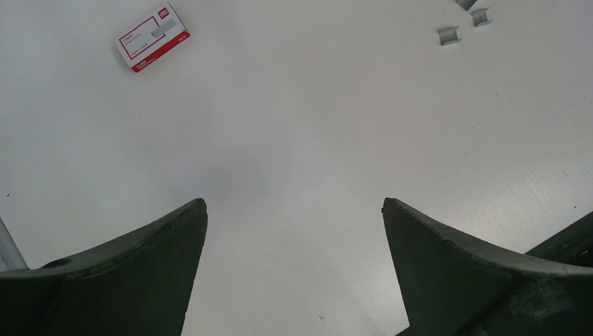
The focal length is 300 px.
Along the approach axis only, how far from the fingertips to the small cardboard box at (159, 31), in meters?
0.216
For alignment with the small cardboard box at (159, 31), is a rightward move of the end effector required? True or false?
false
